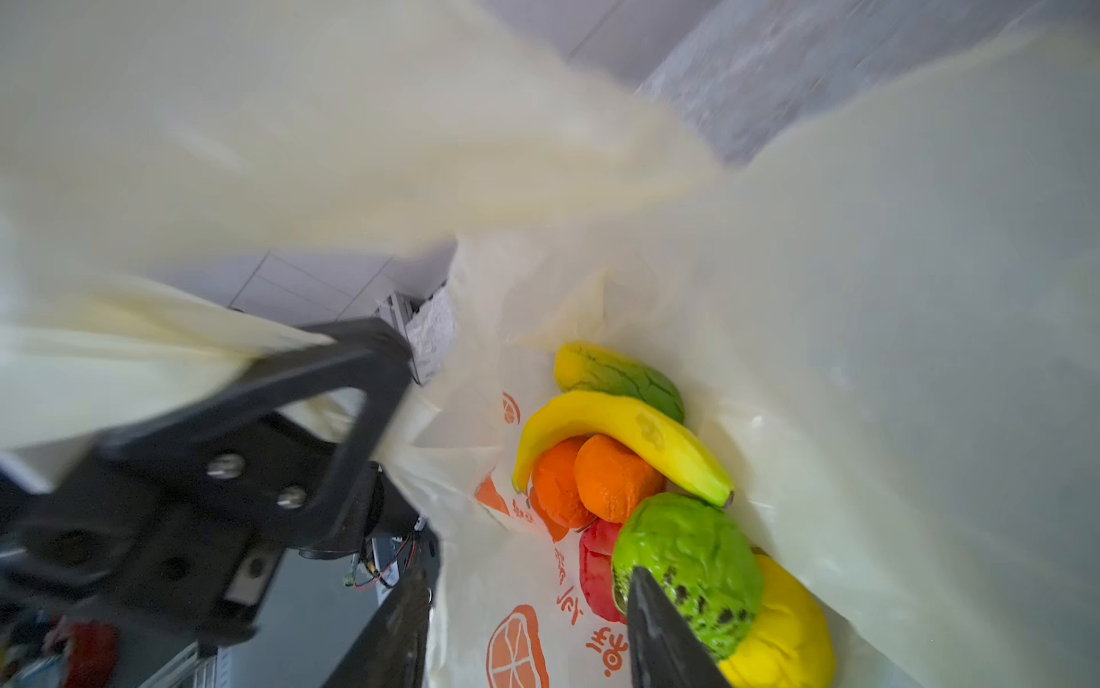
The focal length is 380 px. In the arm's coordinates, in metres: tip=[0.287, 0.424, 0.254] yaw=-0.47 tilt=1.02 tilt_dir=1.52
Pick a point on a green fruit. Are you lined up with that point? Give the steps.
Green fruit: at (682, 538)
Where the gripper would land, going straight down: (707, 557)
Offset right in the image ≈ 0.012 m (as if seen from straight overhead; perspective puts the point's pixel left of the landing spot)
Offset up in the image ≈ 0.009 m
Image right, in the arm's axes = (cos(yaw), sin(yaw)) = (cos(-0.47), sin(-0.47)) = (0.892, -0.453)
Image up, in the arm's axes = (-sin(yaw), cos(yaw)) = (0.453, 0.892)
Move = offset right × image right + offset up × image up = 0.012 × (0.892, -0.453) + 0.009 × (0.453, 0.892) = (0.015, 0.003) m
New position = tip + move = (0.287, 0.424) + (0.015, 0.003) = (0.302, 0.427) m
Distance to move = √(0.015² + 0.003²) = 0.015 m
Lined up (within 0.02 m)? 0.015 < 0.02, so yes
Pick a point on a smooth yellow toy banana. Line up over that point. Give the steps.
Smooth yellow toy banana: at (624, 419)
Where the gripper would land, going straight down: (707, 557)
Offset right in the image ≈ -0.013 m
Offset up in the image ≈ 0.068 m
Image right, in the arm's axes = (cos(yaw), sin(yaw)) = (cos(-0.47), sin(-0.47)) = (0.892, -0.453)
Image up, in the arm's axes = (-sin(yaw), cos(yaw)) = (0.453, 0.892)
Move = offset right × image right + offset up × image up = -0.013 × (0.892, -0.453) + 0.068 × (0.453, 0.892) = (0.019, 0.067) m
New position = tip + move = (0.287, 0.424) + (0.019, 0.067) = (0.306, 0.491) m
Distance to move = √(0.019² + 0.067²) = 0.070 m
Lined up before the move (within 0.02 m)? 0.070 ≥ 0.02, so no
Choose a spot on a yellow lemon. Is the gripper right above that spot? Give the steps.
Yellow lemon: at (785, 655)
Where the gripper would land, going straight down: (707, 557)
Offset right in the image ≈ 0.041 m
Offset up in the image ≈ -0.036 m
Image right, in the arm's axes = (cos(yaw), sin(yaw)) = (cos(-0.47), sin(-0.47)) = (0.892, -0.453)
Image up, in the arm's axes = (-sin(yaw), cos(yaw)) = (0.453, 0.892)
Move = offset right × image right + offset up × image up = 0.041 × (0.892, -0.453) + (-0.036) × (0.453, 0.892) = (0.020, -0.051) m
New position = tip + move = (0.287, 0.424) + (0.020, -0.051) = (0.307, 0.373) m
Distance to move = √(0.020² + (-0.051)²) = 0.055 m
Lined up (within 0.02 m)? 0.055 ≥ 0.02, so no
